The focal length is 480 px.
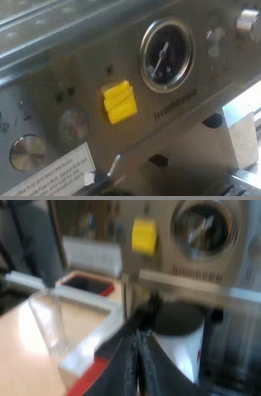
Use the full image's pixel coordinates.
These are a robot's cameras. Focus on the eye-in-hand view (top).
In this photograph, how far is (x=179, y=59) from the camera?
0.982ft

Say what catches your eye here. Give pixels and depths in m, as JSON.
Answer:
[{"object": "espresso machine", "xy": [118, 69], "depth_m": 0.267}, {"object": "round gauge", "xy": [166, 54], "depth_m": 0.292}, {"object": "yellow tag", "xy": [119, 100], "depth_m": 0.269}]

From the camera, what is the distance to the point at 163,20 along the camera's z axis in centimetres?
28.2

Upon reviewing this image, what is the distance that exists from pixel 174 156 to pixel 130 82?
8.37 inches

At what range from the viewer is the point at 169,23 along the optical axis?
0.284m

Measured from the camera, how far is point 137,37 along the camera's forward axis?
0.273 meters

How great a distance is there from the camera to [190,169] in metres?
0.492

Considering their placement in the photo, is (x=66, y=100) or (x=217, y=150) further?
(x=217, y=150)

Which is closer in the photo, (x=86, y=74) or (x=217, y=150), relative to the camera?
(x=86, y=74)

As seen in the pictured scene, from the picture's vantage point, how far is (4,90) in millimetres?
224

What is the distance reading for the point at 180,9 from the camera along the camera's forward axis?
11.48 inches

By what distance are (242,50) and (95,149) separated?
0.455 feet

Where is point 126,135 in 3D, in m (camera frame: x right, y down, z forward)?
(-0.003, 0.022, 0.281)

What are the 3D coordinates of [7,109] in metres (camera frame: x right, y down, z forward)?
(-0.058, 0.006, 0.227)

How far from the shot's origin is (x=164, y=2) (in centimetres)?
28.2

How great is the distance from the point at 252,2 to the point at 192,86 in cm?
7.6
